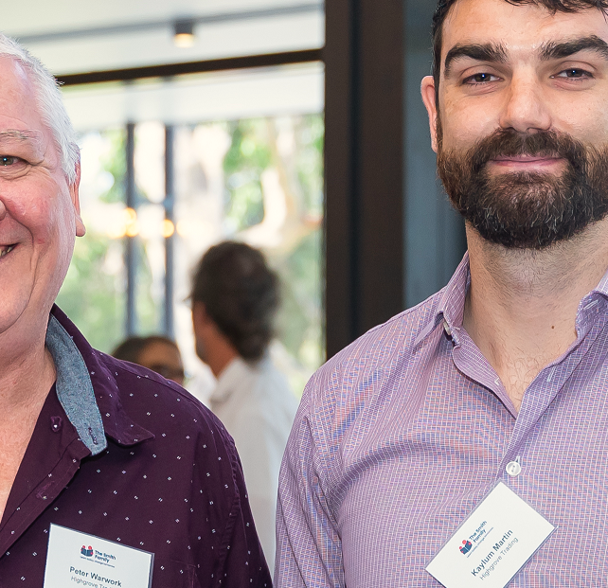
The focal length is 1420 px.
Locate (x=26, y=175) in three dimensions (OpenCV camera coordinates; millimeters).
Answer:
(-355, -151, 1825)

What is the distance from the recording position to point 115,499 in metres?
1.83

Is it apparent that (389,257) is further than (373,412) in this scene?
Yes

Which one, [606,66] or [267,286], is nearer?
[606,66]

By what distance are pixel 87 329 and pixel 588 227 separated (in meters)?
4.01

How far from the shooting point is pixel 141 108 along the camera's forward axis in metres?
5.37

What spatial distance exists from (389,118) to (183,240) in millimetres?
1371

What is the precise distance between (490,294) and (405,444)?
215mm

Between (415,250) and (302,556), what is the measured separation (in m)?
2.54

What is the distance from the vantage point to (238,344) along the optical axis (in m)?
4.55

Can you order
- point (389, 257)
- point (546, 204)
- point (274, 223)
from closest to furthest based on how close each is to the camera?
1. point (546, 204)
2. point (389, 257)
3. point (274, 223)

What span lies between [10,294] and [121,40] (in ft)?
11.6

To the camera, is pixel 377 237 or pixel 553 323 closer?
pixel 553 323

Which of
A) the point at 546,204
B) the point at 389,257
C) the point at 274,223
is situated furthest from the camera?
the point at 274,223

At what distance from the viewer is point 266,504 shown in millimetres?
4349

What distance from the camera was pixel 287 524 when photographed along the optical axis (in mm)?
1892

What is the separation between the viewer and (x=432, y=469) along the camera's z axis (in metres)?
1.73

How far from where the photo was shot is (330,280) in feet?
14.5

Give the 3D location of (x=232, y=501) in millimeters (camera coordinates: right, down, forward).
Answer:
(-99, 288, 1963)

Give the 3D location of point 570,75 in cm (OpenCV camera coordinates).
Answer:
(32, -26, 174)

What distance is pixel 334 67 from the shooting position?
4508mm

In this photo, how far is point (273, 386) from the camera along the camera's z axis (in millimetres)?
4523

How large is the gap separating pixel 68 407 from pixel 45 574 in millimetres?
236
